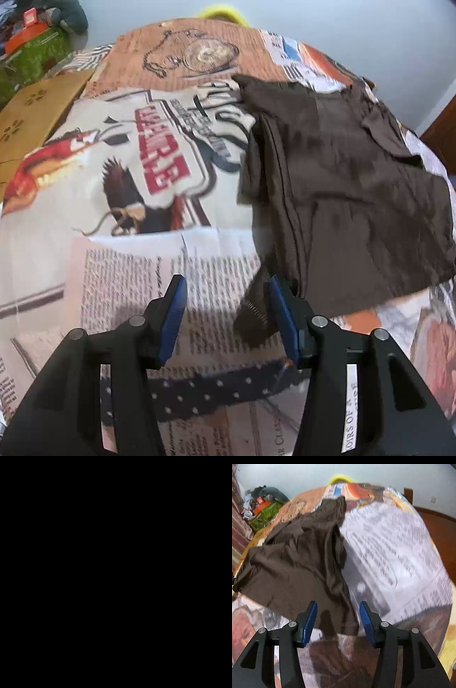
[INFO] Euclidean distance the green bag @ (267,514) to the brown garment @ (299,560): 150.8 cm
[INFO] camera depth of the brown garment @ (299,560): 18.0 cm
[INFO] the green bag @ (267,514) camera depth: 98.3 cm
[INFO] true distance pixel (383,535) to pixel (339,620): 14.5 cm
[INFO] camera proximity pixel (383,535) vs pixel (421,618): Pixel (421,618)
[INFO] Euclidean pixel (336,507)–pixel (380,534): 16.3 cm
